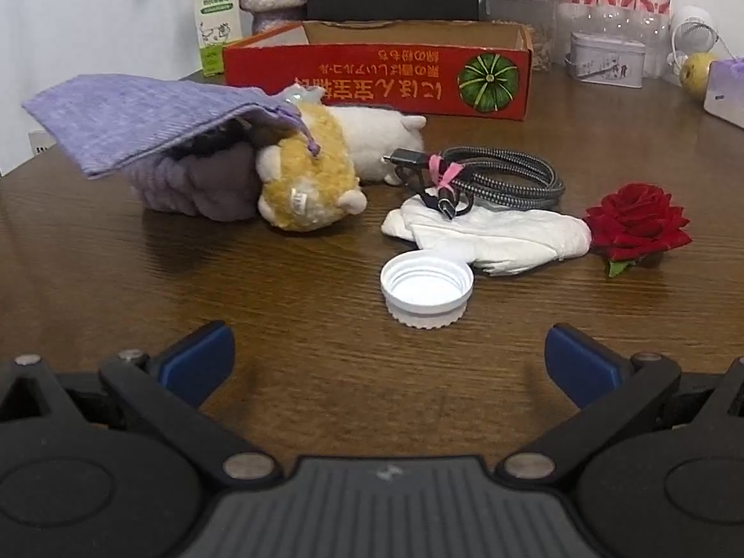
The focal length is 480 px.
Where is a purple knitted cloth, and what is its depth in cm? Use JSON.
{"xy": [109, 122], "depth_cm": 18.2}
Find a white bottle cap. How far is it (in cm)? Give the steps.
Position in the image: (427, 287)
Opposite edges: (381, 274), (466, 305)
Size in the image = sqrt((466 - 381)^2 + (305 - 274)^2) = 90 px
Physical size ≈ 4.0 cm
Depth = focal length * physical size / size in the image = 480 * 4.0 / 90 = 21.3 cm
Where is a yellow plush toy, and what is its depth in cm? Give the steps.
Position in the image: (310, 192)
Opposite edges: (263, 182), (348, 152)
Size in the image = sqrt((348 - 263)^2 + (182 - 152)^2) = 90 px
Physical size ≈ 5.1 cm
Depth = focal length * physical size / size in the image = 480 * 5.1 / 90 = 27.2 cm
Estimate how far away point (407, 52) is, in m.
0.440
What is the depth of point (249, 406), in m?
0.168
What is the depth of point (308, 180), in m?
0.247
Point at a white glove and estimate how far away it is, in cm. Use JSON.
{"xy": [495, 241], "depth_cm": 23.6}
